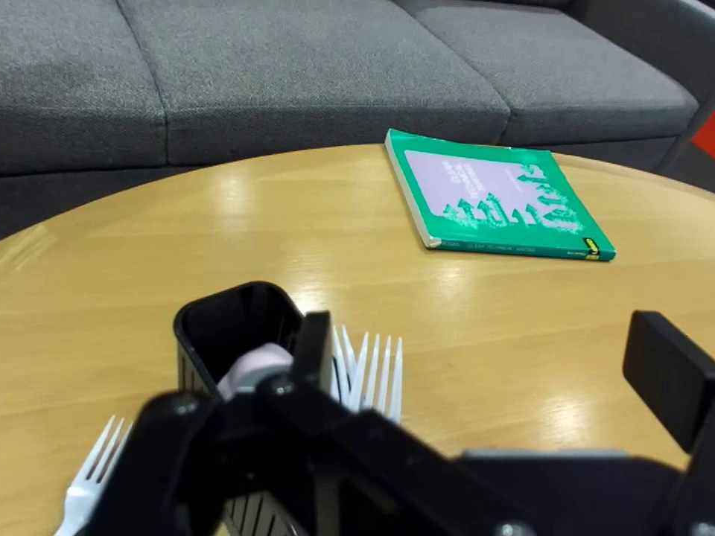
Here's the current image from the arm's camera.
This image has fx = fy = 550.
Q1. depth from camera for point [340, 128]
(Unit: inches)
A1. 41.0 in

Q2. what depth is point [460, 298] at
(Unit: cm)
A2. 52.7 cm

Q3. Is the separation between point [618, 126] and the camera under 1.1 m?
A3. no

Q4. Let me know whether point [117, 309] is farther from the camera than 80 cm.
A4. no

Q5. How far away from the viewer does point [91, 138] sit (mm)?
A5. 839 mm

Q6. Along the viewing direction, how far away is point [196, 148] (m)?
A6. 0.936 m

